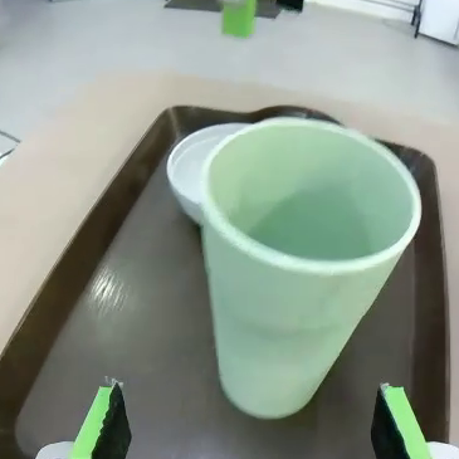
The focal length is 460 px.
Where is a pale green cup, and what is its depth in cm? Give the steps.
Location: (312, 208)
Edges: (216, 350), (352, 131)
Size in pixels = √((352 - 216)² + (350 - 131)²) = 258 px
True size ≈ 13.1 cm
Distance from the camera = focal length × true size / size in pixels = 460 × 13.1 / 258 = 23.4 cm
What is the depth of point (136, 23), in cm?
287.3
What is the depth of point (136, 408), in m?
0.277
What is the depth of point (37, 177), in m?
0.429
